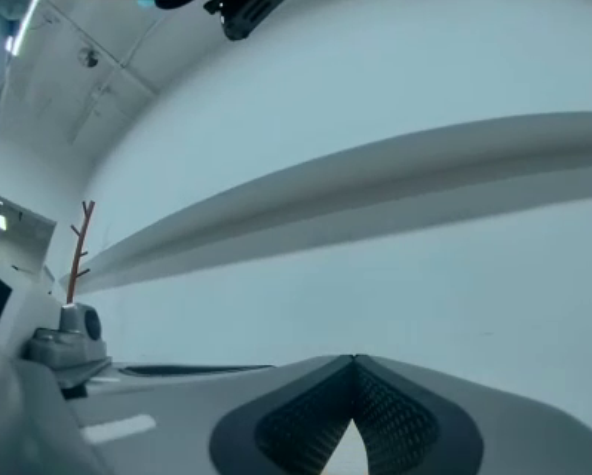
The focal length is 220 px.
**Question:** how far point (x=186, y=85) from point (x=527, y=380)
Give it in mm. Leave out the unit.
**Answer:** 2303

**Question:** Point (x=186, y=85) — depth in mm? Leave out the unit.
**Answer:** 1498

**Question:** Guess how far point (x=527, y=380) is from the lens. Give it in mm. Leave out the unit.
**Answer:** 247

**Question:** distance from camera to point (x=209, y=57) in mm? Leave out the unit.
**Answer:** 1557

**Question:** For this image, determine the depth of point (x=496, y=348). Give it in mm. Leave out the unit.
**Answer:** 310

